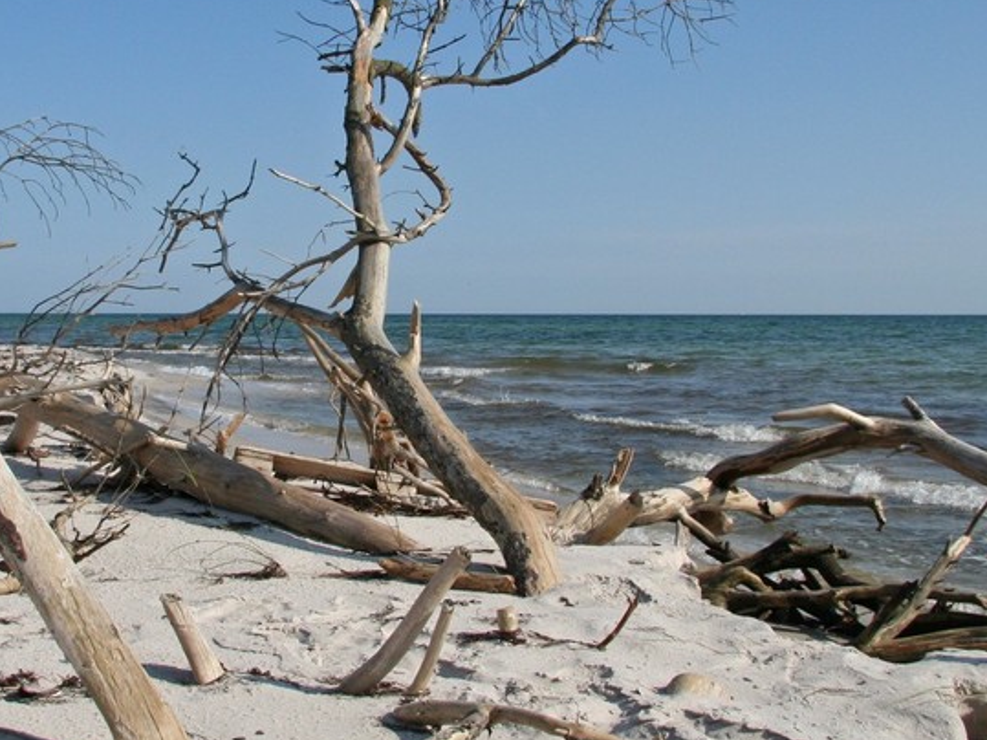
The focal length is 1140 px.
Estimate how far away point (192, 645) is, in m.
3.801
